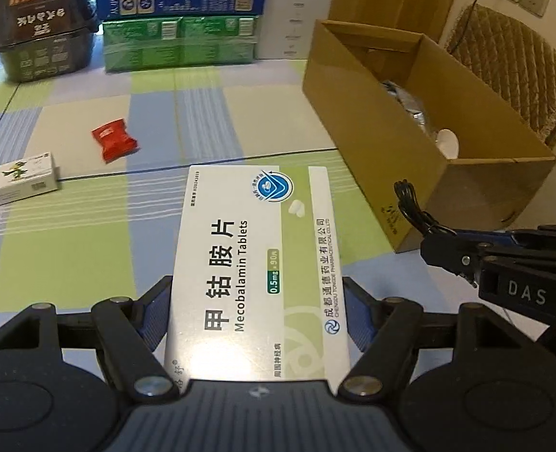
The worktop at (73, 255) sits 31cm from the camera.
The distance from the camera to the stacked cartons at (181, 14) comes out to 49cm.
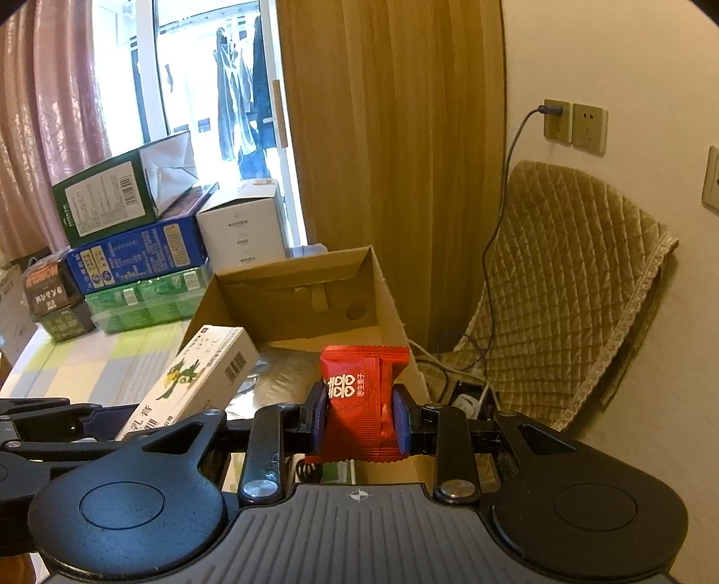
The surface at (319, 164) sits 65cm from the camera.
The distance from the camera to the red candy packet at (361, 382) comes out to 14cm.
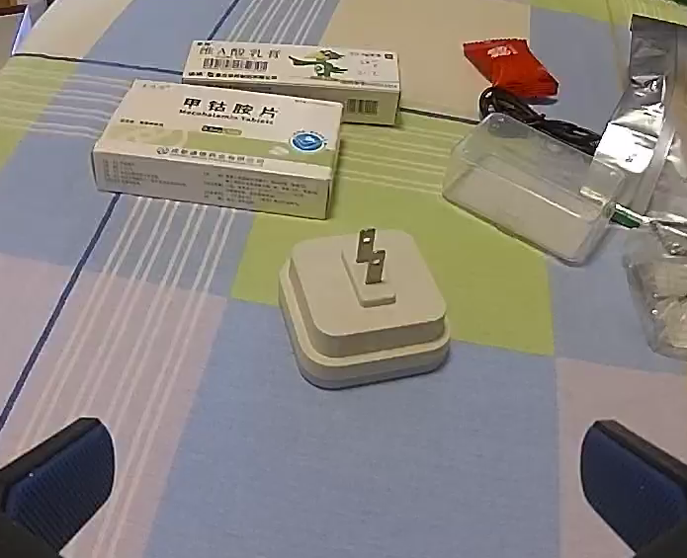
The white plug adapter at (365, 315) sits 29cm from the camera.
The distance from the camera to the surface at (265, 250) comes out to 35cm.
